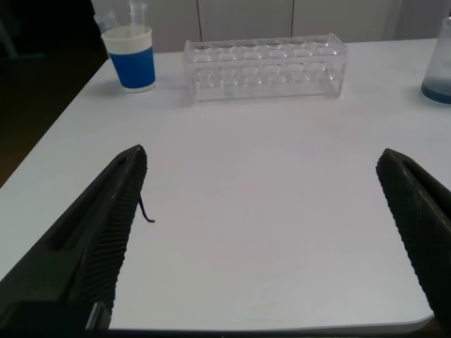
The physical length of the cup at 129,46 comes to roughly 10.3 cm.
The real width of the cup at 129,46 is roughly 6.5 cm.
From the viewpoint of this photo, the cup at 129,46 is 46.2 cm away.
